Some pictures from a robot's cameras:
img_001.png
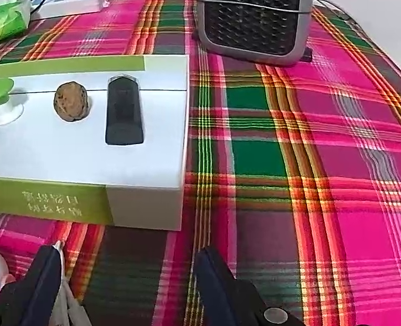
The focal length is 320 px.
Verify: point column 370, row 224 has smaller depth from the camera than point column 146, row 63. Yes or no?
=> Yes
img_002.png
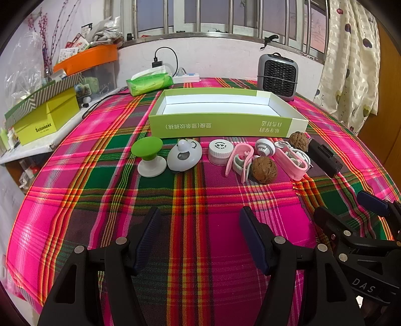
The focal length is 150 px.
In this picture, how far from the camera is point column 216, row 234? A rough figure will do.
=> Approximately 4 in
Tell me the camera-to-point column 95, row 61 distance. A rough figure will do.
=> Approximately 14 in
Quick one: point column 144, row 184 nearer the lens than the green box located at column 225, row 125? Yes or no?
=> Yes
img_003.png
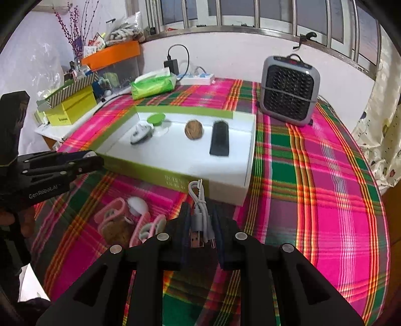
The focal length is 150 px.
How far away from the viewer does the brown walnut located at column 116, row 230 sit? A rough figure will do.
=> Approximately 5 in
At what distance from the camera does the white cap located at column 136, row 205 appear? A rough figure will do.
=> Approximately 6 in
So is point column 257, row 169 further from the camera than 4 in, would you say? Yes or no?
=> Yes
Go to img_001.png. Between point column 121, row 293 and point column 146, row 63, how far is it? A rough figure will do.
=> Approximately 7 in
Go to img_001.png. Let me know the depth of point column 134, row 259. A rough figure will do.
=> Approximately 6 in
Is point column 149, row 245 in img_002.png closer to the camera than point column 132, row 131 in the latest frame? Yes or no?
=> Yes
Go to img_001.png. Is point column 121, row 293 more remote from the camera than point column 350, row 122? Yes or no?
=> No
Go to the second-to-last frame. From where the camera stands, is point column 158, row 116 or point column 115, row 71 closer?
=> Point column 158, row 116
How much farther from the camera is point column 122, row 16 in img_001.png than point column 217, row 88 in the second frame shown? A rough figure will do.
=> 6 in
